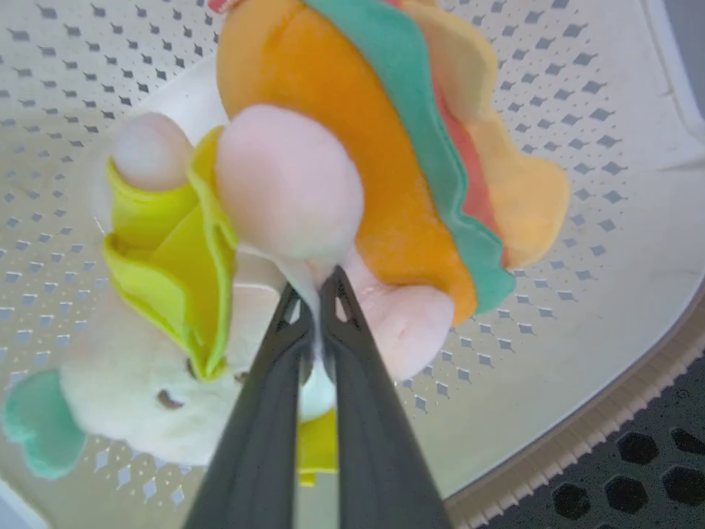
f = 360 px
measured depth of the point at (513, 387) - 6.6 in
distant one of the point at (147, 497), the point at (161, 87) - the point at (161, 87)
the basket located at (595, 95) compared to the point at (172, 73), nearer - the basket located at (595, 95)
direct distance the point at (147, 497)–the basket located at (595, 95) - 10.8 in
